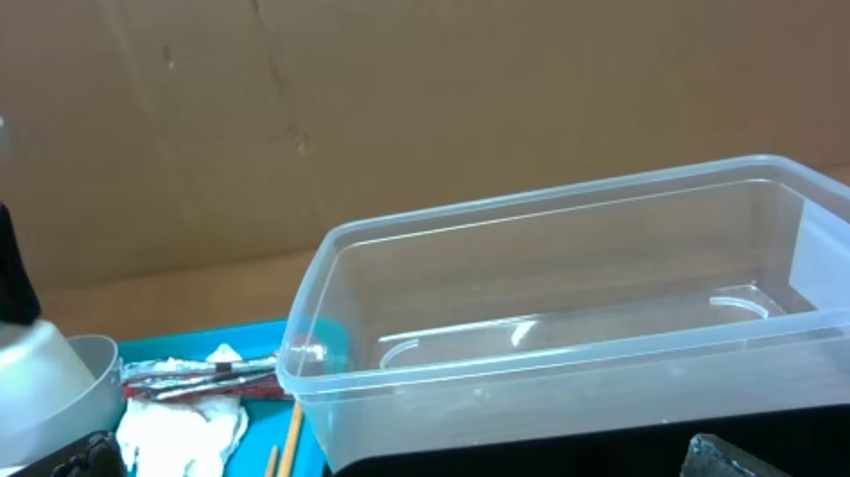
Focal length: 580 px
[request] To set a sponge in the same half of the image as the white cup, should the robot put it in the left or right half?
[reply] Left
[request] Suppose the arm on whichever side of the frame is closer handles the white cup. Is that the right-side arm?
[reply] No
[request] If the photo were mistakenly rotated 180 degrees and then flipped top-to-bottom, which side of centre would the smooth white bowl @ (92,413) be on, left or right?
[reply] Right
